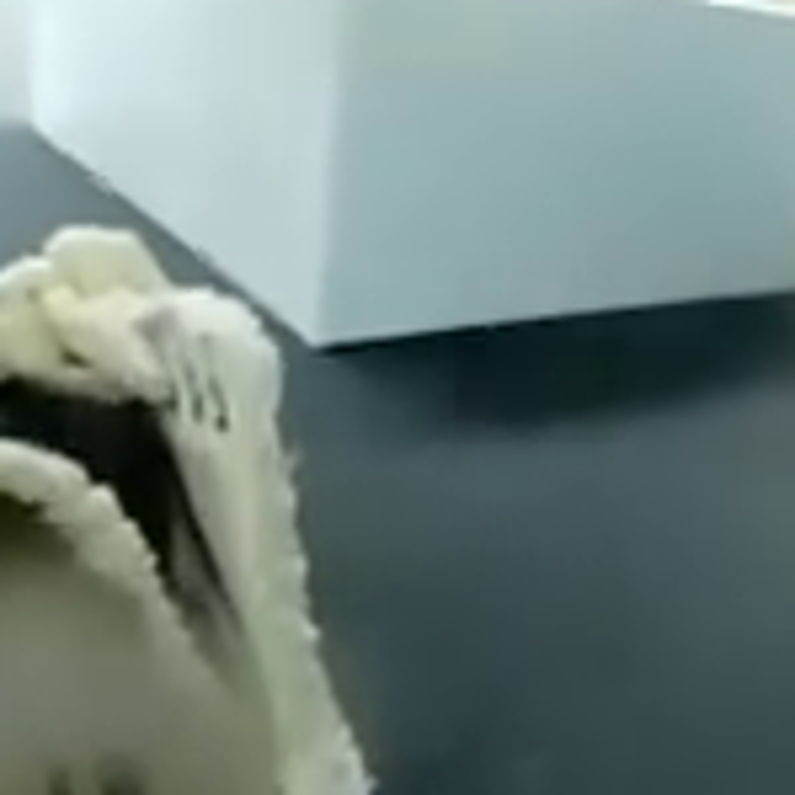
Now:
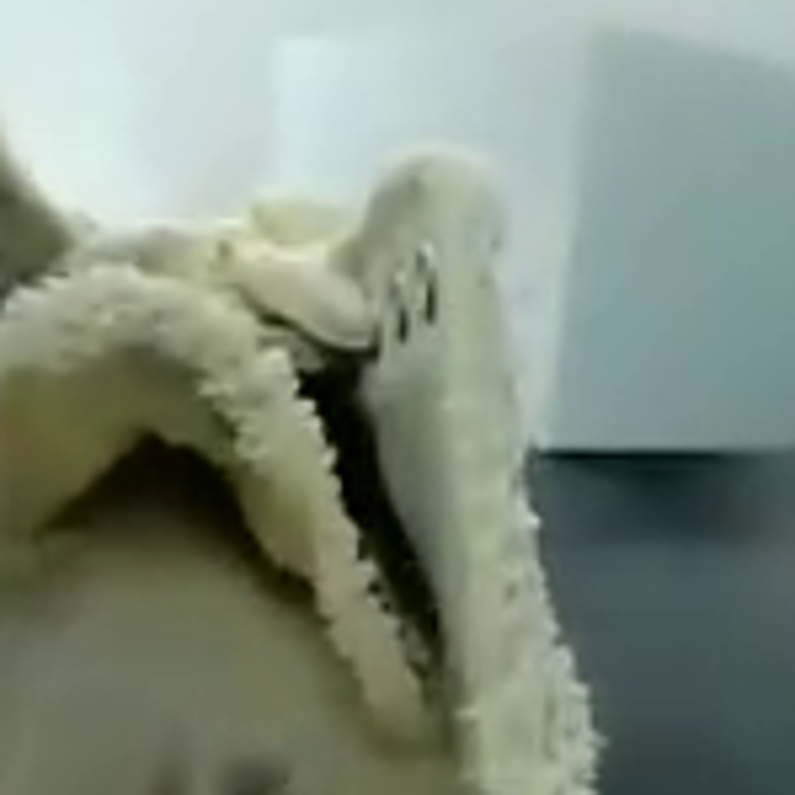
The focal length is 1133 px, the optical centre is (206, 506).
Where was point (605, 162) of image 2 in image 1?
[363, 87]
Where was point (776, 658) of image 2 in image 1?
[532, 560]
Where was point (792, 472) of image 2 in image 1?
[549, 344]
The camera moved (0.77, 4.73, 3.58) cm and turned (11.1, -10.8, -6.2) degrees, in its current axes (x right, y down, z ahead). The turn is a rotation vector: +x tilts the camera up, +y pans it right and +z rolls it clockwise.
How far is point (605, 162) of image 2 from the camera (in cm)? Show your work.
Same point in image 1: (363, 87)
Lens distortion: too large to triangulate
Depth by eye ≈ 32.9 cm
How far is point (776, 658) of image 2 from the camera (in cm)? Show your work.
Same point in image 1: (532, 560)
Lens distortion: too large to triangulate
Depth by eye ≈ 23.2 cm
